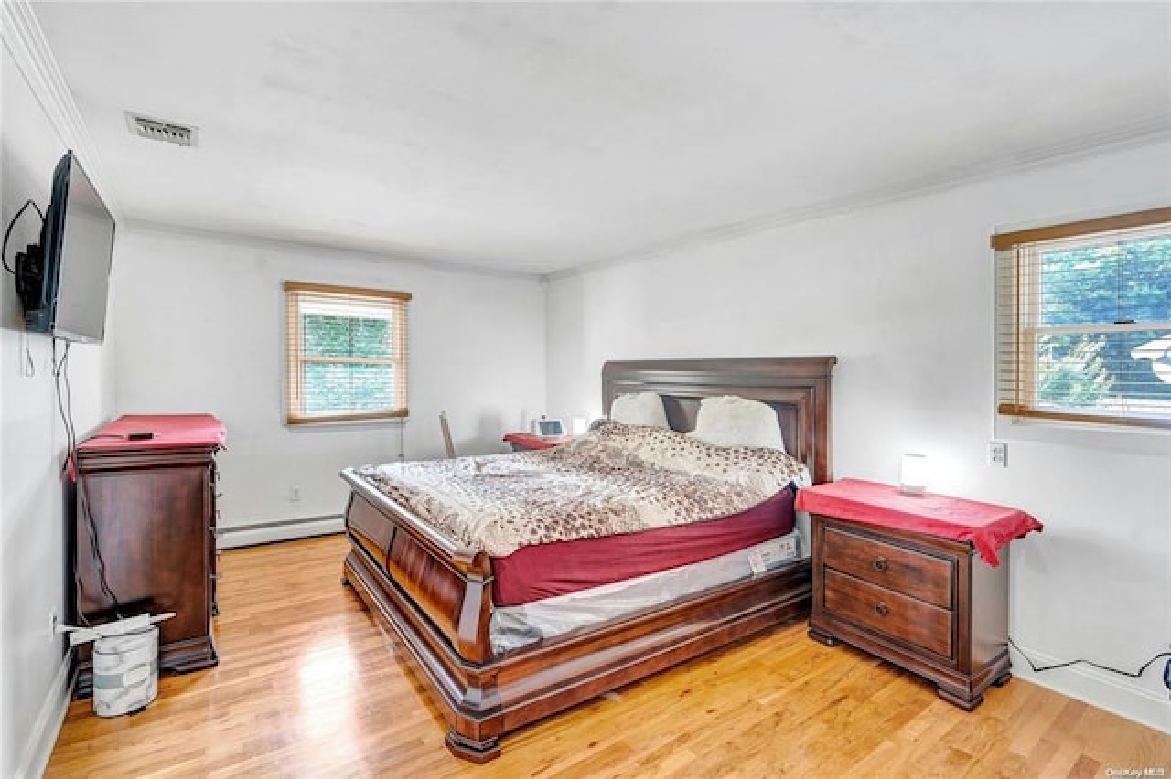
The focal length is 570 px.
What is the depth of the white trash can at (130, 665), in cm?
232.0
